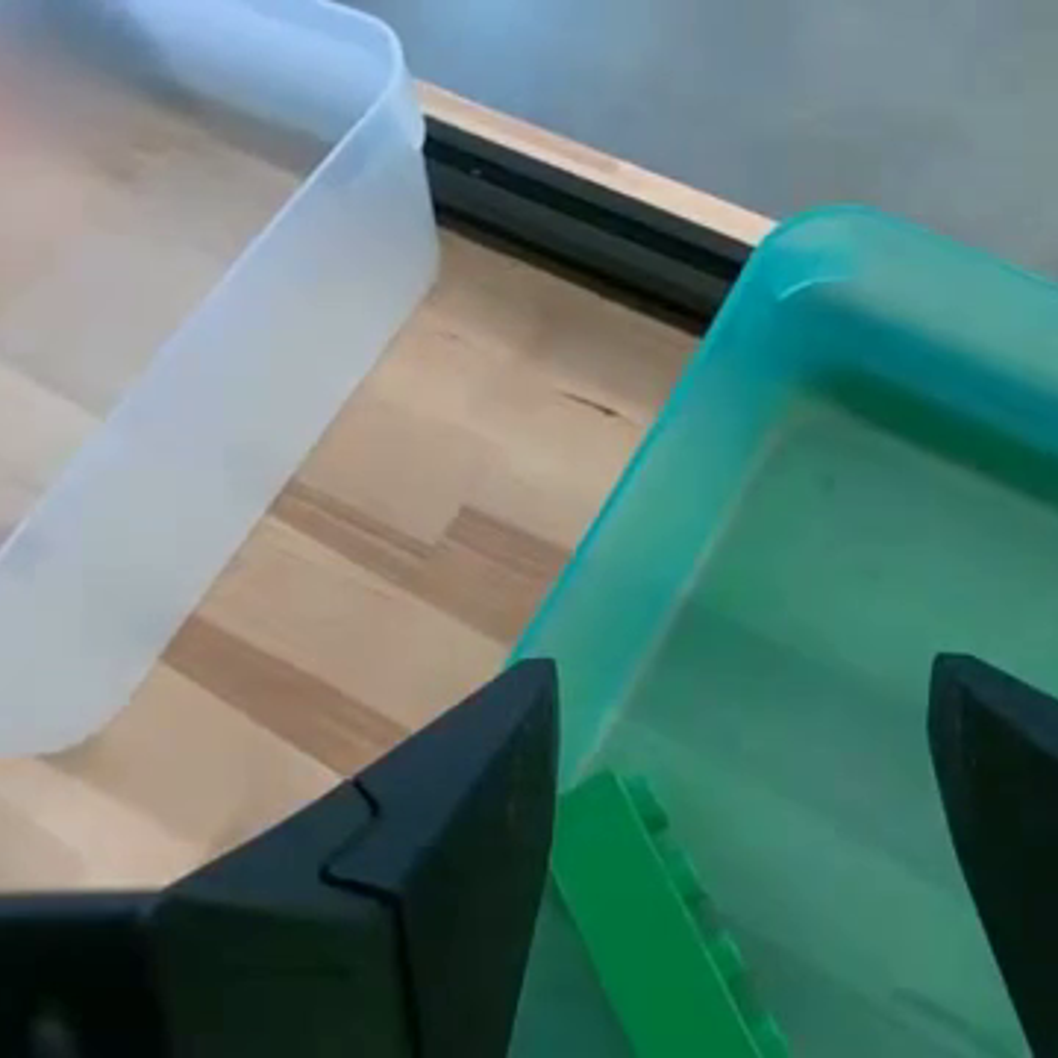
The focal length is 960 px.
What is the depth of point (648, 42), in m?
1.42
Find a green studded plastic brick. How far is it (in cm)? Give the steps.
Pixel: (668, 965)
Opposite edges: (595, 962), (703, 908)
Apparent span = √((703 - 595)² + (962 - 908)²) = 121 px
Actual span ≈ 2.2 cm
Distance = focal length · actual span / apparent span = 960 · 2.2 / 121 = 17.5 cm
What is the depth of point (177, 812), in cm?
21.6
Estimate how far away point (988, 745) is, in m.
0.09
